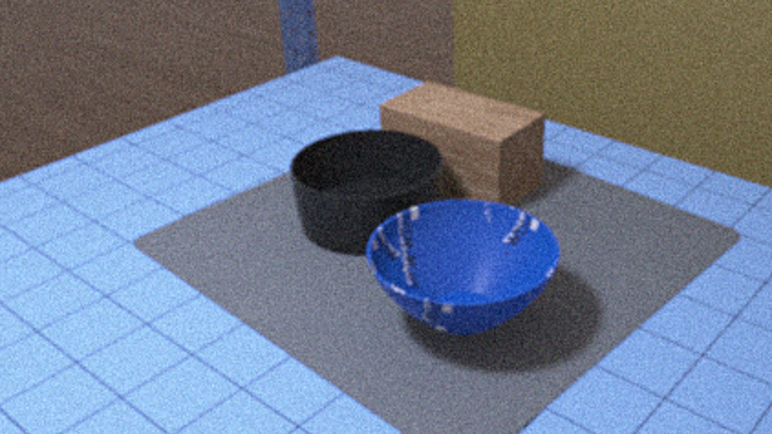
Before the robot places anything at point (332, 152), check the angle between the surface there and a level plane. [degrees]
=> 87
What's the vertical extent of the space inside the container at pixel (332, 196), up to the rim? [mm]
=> 44
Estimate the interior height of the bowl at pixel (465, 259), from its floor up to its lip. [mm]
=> 49
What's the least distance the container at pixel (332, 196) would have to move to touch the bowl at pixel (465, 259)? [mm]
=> 25
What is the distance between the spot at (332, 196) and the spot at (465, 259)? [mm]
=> 102
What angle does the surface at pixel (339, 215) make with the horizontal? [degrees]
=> 87
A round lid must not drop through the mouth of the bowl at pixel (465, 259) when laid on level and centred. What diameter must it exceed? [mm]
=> 115
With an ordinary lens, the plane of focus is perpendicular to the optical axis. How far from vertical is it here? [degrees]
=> 30
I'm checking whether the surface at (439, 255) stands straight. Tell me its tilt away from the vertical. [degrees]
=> 41
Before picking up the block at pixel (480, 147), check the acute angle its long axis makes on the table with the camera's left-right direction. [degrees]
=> 41
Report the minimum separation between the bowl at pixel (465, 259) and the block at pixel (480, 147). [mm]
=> 69
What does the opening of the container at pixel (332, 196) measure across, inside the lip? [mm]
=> 110
